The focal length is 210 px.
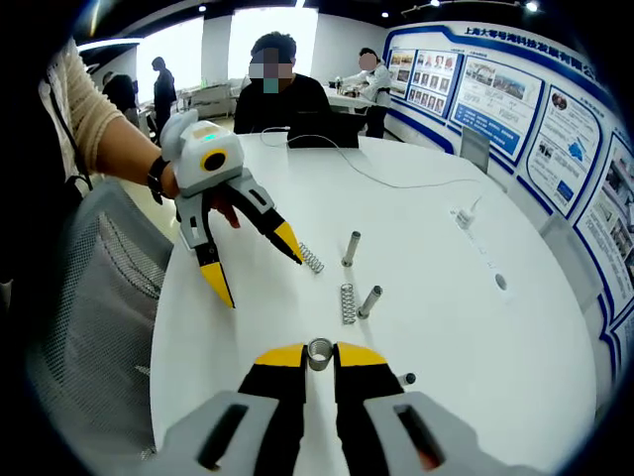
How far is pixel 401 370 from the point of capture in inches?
7.84

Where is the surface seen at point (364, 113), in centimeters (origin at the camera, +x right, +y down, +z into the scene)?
(47.8, -147.1, 196.4)

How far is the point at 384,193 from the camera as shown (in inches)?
17.58

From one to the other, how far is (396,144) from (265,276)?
758 millimetres

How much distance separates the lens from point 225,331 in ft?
0.683

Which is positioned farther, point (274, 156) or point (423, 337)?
point (274, 156)

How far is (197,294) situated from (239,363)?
0.353 ft

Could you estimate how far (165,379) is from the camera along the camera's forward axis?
15.0 cm

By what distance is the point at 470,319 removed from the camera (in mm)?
249

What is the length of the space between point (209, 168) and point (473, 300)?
40.9 centimetres

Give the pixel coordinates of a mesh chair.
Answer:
(94,328)

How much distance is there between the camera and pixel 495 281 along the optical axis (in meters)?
0.308

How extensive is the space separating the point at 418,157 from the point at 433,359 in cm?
71.0

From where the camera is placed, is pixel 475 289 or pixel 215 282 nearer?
pixel 215 282

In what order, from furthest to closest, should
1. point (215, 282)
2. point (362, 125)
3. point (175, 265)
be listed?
point (362, 125)
point (175, 265)
point (215, 282)

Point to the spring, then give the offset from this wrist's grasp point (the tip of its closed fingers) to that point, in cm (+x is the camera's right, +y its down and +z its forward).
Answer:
[319,353], offset (-0.5, 0.8, -0.2)

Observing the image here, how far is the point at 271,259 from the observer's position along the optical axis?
0.944ft

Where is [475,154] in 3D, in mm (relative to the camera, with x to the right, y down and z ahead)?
(1396, -830, 1384)

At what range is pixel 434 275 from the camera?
302 millimetres
